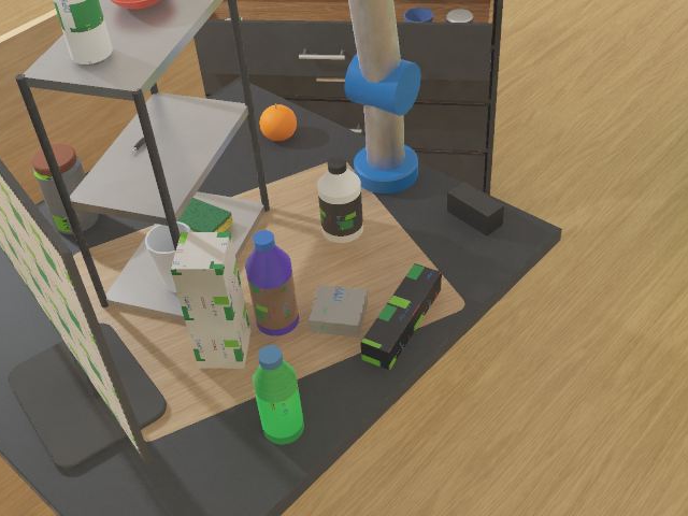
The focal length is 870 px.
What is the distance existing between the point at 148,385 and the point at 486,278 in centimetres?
53.7

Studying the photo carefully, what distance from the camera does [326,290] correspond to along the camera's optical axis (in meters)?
1.33

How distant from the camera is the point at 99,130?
70.76 inches

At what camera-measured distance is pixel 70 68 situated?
3.563 ft

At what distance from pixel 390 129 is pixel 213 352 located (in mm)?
487

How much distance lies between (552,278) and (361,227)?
4.283 feet

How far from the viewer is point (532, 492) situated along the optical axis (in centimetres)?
211.1

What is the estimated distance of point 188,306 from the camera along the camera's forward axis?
46.32 inches

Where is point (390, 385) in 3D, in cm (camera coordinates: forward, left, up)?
(122.8, -6.5, -17.9)

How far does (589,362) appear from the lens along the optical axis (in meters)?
2.38

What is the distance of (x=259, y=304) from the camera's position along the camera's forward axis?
1.26 meters

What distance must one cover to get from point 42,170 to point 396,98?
23.02 inches

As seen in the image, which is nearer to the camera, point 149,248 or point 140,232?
point 149,248

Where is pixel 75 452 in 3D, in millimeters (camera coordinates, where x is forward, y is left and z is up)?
(1166, 363, -263)

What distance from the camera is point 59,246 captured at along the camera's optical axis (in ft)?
2.50

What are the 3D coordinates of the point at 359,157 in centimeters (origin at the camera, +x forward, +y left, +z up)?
(154.8, -2.7, 17.8)

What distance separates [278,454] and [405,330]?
0.836ft

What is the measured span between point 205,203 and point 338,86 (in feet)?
3.44

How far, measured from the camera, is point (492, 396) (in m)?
2.32
